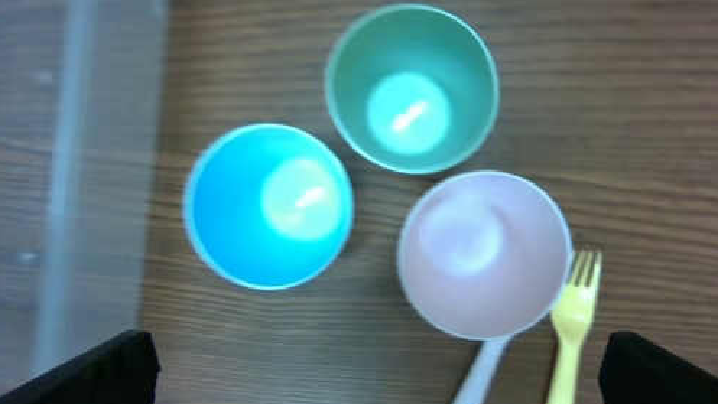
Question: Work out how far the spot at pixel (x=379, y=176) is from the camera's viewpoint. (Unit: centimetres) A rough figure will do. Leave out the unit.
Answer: 29

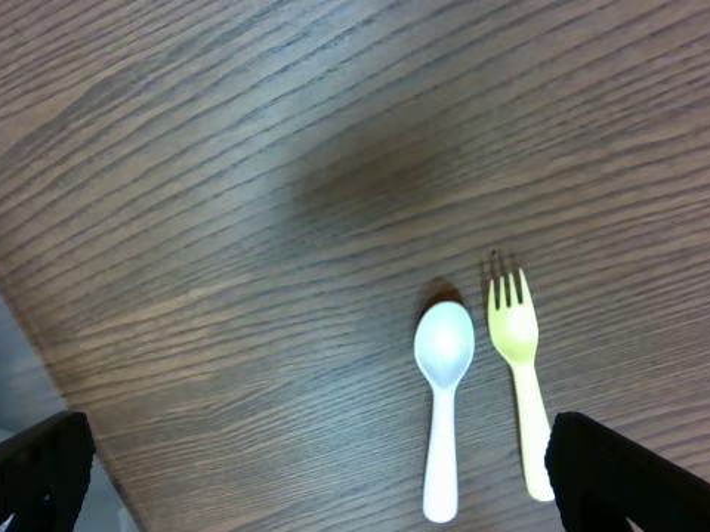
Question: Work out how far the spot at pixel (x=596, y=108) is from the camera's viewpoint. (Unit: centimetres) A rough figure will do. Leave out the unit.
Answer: 24

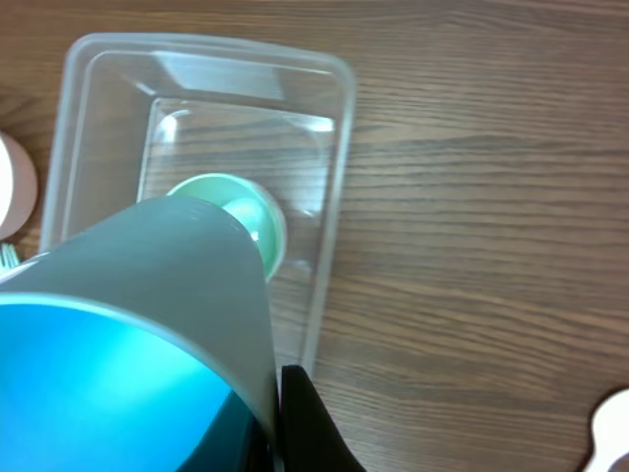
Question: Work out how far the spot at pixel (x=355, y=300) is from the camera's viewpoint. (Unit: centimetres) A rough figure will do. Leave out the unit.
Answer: 34

